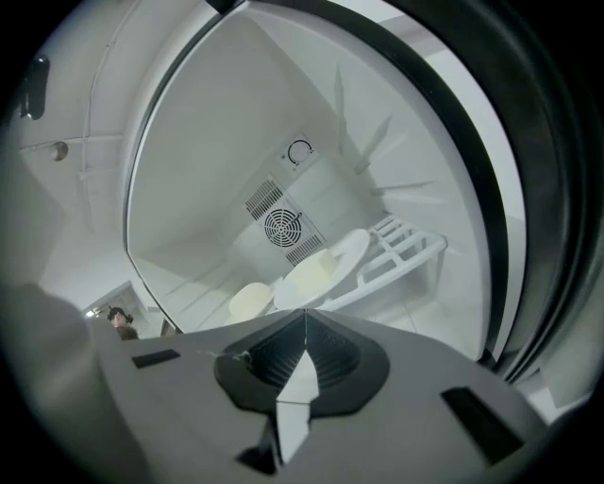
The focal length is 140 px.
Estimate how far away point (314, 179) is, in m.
0.250
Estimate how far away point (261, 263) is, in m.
0.341
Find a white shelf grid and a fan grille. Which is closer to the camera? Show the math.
White shelf grid: at (391, 252), depth ≈ 11.6 cm
Fan grille: at (281, 224), depth ≈ 28.3 cm
Compare the depths: 11.6 < 28.3
Closer to the camera: white shelf grid
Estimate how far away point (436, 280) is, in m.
0.141
